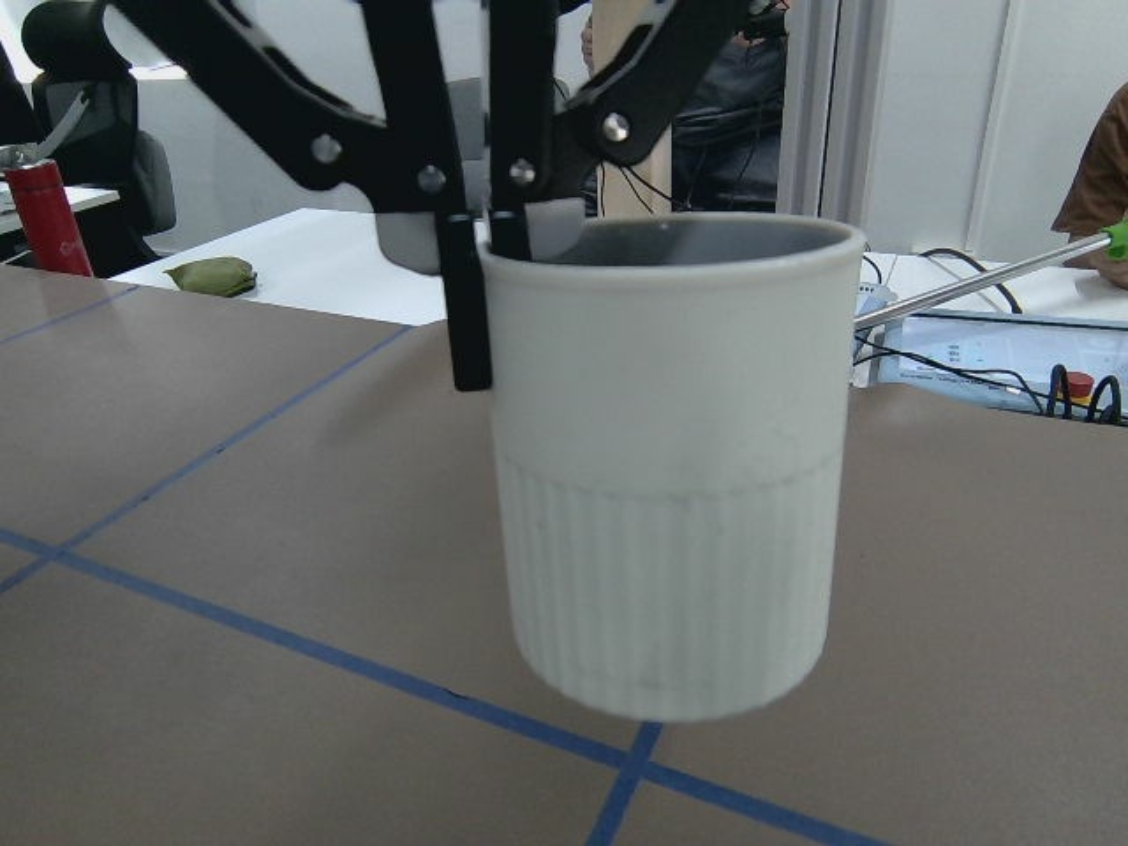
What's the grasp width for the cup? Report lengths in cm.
8 centimeters.

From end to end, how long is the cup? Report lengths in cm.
13 centimeters.

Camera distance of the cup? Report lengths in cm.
16 centimeters.

